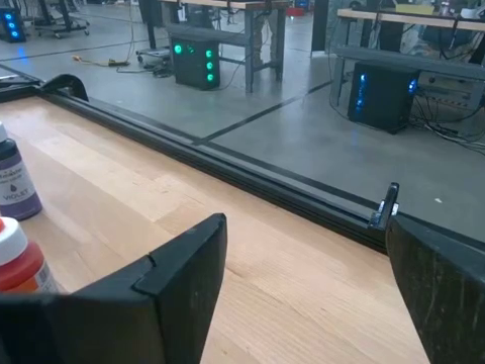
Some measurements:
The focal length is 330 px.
How far must I push the gripper forward so the fingertips line up with the purple bottle near (11, 185), in cm? Use a full sentence.
Answer: Depth-wise, along the approach, the purple bottle near (11, 185) lies in front of the fingers by 18.6 cm.
What move in the plane normal to the approach direction makes the tool tip face the red bottle near (2, 258) head-on, in cm? Use a full sentence.
Answer: Getting the TCP in line with the red bottle near (2, 258) takes 15.5 cm to the left and 4.3 cm down.
right of the claw: the purple bottle near (11, 185)? Yes or no?
Answer: No.
camera to the red bottle near (2, 258) distance pls
(Unit: cm) Use a full sentence.
Answer: The distance between the lens and the red bottle near (2, 258) is 16.9 cm.
